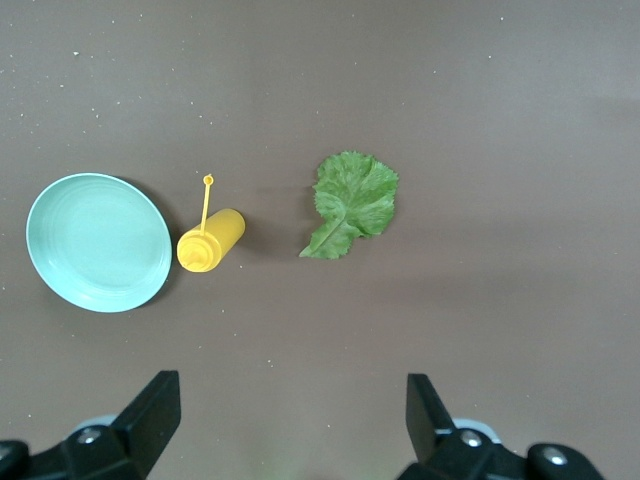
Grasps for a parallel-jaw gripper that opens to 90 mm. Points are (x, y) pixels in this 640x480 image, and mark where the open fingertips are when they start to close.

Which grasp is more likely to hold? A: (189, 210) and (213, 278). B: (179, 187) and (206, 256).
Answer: A

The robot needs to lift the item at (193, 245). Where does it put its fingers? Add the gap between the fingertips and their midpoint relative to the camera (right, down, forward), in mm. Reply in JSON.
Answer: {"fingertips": [[191, 211], [219, 276]], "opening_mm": 78, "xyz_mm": [-129, 3, 428]}

